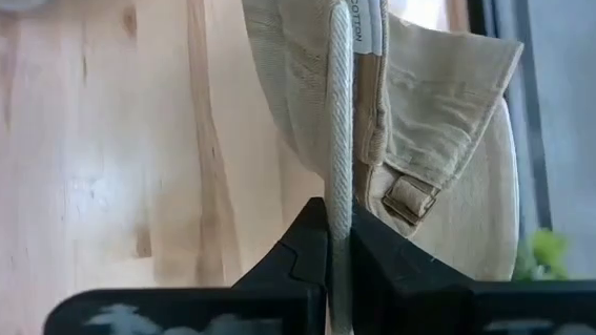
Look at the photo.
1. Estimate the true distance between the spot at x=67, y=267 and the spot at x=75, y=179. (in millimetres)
54 millimetres
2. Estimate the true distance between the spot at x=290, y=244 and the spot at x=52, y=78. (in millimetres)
216 millimetres
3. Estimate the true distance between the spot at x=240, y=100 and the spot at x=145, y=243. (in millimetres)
114 millimetres
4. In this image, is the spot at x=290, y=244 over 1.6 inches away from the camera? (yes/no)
Yes
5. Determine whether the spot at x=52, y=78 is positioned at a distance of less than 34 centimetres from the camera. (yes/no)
Yes
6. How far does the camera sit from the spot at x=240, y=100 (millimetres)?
243 millimetres
